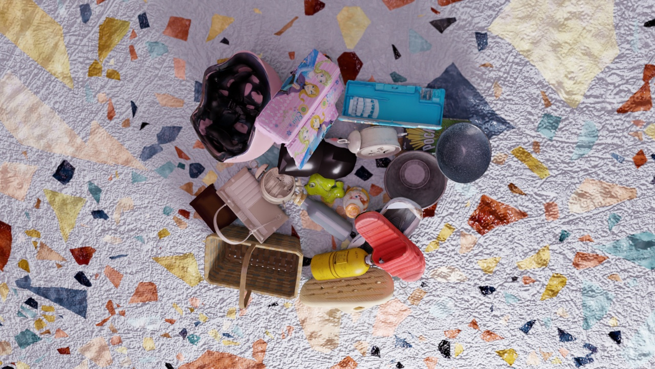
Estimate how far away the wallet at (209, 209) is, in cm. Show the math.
Edges: (200, 192), (228, 225)
Real size ~ 11.6 cm
Size in the image = sqrt((228 - 200)**2 + (225 - 192)**2) = 43 px
Focal length ~ 470 px
Distance from the camera = focal length * real size / size in the image = 470 * 11.6 / 43 = 126.8 cm
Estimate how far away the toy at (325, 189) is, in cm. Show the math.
Edges: (306, 184), (344, 195)
Real size ~ 10.0 cm
Size in the image = sqrt((344 - 306)**2 + (195 - 184)**2) = 40 px
Distance from the camera = focal length * real size / size in the image = 470 * 10.0 / 40 = 117.5 cm
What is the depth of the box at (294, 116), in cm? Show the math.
Edges: (338, 66), (276, 143)
Real size ~ 21.2 cm
Size in the image = sqrt((338 - 276)**2 + (143 - 66)**2) = 99 px
Distance from the camera = focal length * real size / size in the image = 470 * 21.2 / 99 = 100.6 cm
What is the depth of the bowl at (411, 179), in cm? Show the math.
Edges: (383, 179), (447, 179)
Real size ~ 15.3 cm
Size in the image = 447 - 383 = 64 px
Distance from the camera = focal length * real size / size in the image = 470 * 15.3 / 64 = 112.4 cm
